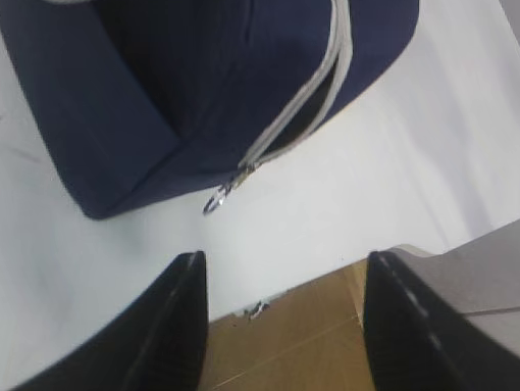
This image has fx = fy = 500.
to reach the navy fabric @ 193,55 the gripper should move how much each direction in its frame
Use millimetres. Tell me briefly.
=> 41 mm left, 38 mm up and 124 mm forward.
